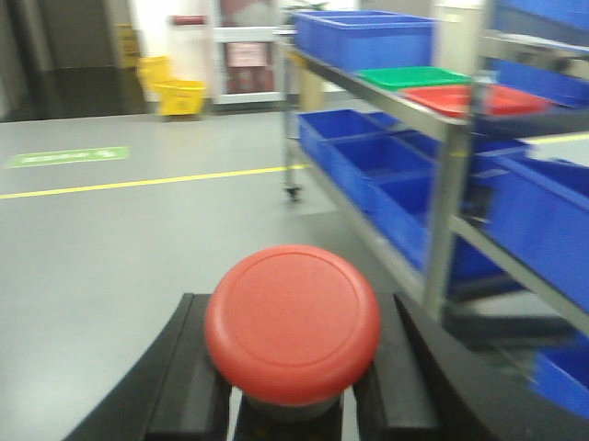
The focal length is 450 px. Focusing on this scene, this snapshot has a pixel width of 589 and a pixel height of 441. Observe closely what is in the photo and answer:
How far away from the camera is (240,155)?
3327mm

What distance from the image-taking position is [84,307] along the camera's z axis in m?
1.781

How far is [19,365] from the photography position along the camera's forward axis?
1520mm

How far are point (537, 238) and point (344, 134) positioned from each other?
66.72 inches

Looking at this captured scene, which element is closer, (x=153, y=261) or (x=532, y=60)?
(x=532, y=60)

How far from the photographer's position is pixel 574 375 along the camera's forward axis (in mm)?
1105

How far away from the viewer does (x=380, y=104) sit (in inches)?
53.61

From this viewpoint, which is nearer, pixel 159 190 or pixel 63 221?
pixel 63 221

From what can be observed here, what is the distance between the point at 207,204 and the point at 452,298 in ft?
5.544

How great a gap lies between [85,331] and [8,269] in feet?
2.078

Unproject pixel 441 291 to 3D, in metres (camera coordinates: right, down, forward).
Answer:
(0.377, 0.219, 1.175)

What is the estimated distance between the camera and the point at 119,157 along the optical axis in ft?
10.744

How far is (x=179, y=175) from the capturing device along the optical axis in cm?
298.4

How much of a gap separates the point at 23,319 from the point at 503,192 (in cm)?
170.9

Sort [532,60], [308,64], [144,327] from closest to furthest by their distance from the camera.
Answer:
[532,60] < [144,327] < [308,64]

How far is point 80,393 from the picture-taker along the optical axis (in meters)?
1.414

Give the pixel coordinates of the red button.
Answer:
(294, 322)

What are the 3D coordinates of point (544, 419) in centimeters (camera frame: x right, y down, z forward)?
(3.7, 3.2, 6.8)
